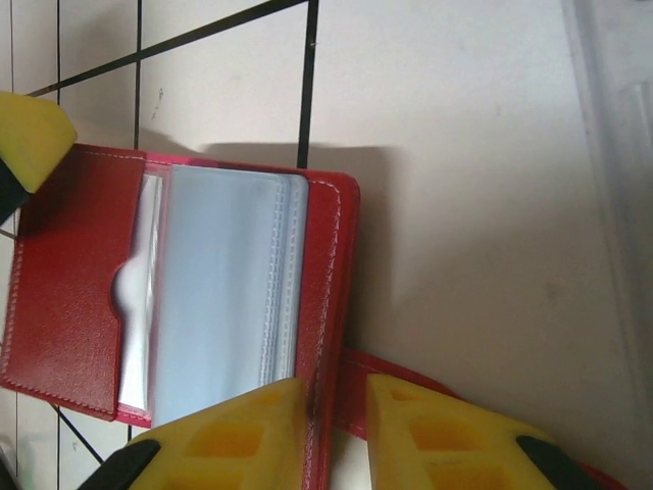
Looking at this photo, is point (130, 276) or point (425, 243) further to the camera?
point (130, 276)

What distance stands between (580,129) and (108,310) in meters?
0.15

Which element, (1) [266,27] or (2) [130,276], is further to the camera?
(2) [130,276]

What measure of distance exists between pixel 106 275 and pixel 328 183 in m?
0.10

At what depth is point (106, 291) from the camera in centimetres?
14.9

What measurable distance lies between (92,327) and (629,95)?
0.562ft

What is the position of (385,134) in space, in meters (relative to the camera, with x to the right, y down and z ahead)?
(0.014, -0.027, 0.093)

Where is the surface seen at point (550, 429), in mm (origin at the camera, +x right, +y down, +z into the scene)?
(41, 33, 73)

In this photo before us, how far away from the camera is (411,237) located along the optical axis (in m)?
0.09

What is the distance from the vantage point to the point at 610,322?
0.218ft

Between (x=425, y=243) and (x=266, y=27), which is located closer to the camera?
(x=425, y=243)

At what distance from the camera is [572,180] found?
0.07m

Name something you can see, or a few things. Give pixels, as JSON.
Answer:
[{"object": "clear plastic rack", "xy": [612, 153]}]

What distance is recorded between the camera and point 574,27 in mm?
68

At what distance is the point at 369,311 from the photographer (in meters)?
0.10

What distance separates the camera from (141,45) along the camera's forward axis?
167 millimetres

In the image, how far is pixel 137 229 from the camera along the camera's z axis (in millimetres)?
139

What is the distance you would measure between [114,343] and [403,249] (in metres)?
0.12
